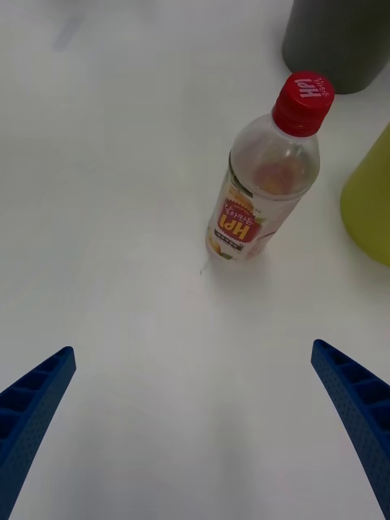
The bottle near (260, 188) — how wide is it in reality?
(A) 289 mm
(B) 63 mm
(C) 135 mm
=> B
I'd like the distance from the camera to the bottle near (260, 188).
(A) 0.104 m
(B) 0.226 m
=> B
